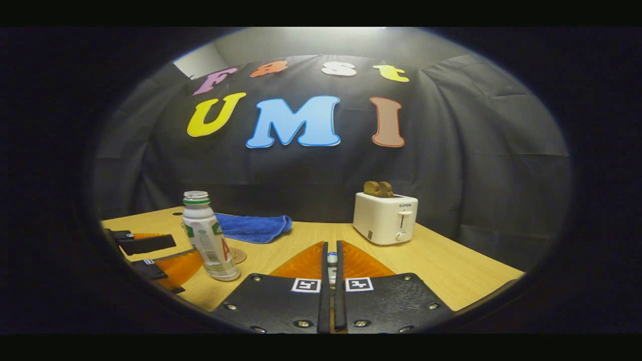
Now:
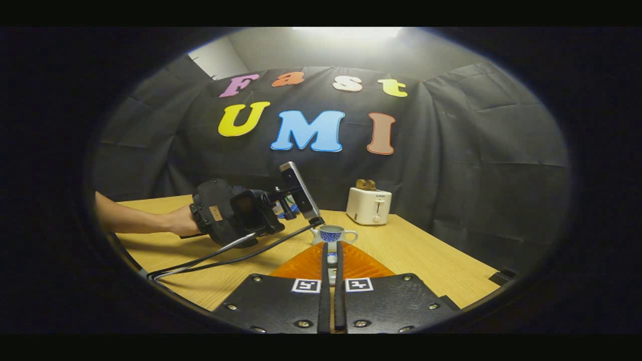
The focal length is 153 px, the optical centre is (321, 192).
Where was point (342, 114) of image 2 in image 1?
[336, 99]
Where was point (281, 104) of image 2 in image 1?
[260, 94]
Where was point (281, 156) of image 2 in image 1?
[261, 155]
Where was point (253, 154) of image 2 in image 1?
[226, 156]
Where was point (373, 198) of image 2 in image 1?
[396, 209]
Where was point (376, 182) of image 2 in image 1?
[391, 184]
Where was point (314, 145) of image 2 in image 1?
[302, 139]
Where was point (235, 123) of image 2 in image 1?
[206, 120]
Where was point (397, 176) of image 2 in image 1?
[412, 173]
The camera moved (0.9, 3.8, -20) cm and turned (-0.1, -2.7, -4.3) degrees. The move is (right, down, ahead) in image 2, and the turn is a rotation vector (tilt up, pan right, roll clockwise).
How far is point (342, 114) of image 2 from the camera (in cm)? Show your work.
Same point in image 1: (336, 99)
Lens distortion: too large to triangulate
Depth ≈ 71.8 cm
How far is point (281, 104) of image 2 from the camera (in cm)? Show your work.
Same point in image 1: (260, 94)
Lens distortion: too large to triangulate
Depth ≈ 71.0 cm
